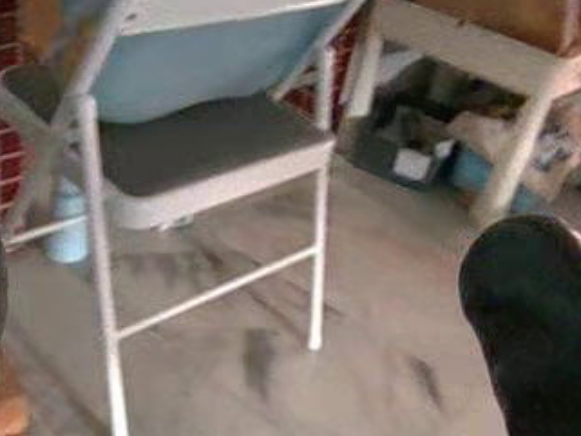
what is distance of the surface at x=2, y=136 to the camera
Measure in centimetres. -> 115.7 centimeters
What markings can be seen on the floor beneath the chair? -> Dark smudges and streaks
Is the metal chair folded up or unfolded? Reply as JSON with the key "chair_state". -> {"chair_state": "unfolded"}
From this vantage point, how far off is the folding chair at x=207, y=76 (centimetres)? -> 94.7 centimeters
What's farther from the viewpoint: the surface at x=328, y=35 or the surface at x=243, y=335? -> the surface at x=243, y=335
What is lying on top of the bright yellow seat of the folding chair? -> The seat is dark grey, not yellow, and nothing is on it.
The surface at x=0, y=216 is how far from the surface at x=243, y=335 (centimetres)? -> 46.9 centimeters
